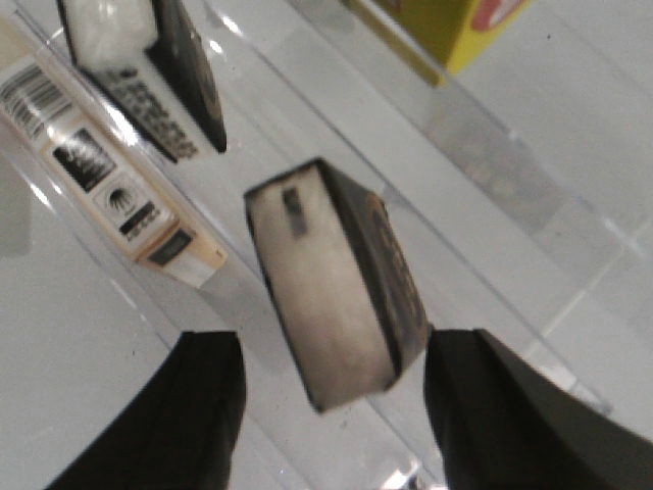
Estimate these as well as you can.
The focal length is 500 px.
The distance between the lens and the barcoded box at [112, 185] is 0.188 m.
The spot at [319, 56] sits 0.296 m from the camera.
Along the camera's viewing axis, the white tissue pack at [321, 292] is 0.117 m out.
